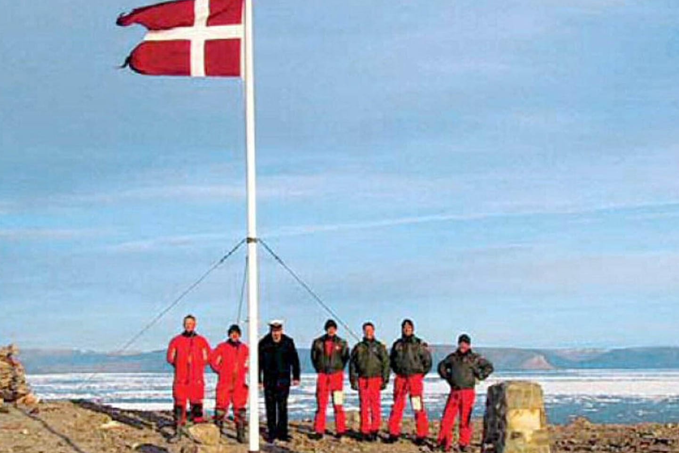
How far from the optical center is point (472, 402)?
66.3ft

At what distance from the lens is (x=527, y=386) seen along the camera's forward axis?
14.0 meters

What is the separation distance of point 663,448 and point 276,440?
6.33m

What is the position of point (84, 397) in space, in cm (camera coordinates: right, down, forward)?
(-1157, 774, 5592)

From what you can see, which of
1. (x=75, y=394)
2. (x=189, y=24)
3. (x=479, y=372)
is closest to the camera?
(x=189, y=24)

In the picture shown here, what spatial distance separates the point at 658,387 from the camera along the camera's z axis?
7527 cm

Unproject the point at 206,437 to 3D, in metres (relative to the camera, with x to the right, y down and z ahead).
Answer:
(-1.83, 2.90, 16.92)

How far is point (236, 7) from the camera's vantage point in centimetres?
1680

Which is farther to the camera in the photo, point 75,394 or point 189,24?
point 75,394

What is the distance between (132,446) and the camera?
19.4m

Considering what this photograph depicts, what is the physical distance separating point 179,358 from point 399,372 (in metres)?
3.66

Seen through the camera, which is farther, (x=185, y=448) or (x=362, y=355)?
(x=362, y=355)

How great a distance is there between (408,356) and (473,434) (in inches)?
149

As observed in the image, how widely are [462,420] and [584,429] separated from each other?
15.4ft

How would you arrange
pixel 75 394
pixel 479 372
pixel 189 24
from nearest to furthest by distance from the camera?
pixel 189 24 < pixel 479 372 < pixel 75 394

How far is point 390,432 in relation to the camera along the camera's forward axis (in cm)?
2096

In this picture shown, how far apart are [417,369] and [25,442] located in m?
6.45

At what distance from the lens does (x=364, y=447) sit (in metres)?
20.3

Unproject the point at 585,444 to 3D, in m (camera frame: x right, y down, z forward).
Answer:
(4.22, 3.73, 21.22)

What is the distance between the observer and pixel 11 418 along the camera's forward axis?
22.6 meters

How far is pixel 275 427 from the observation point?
20.7 m

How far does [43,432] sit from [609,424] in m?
11.5
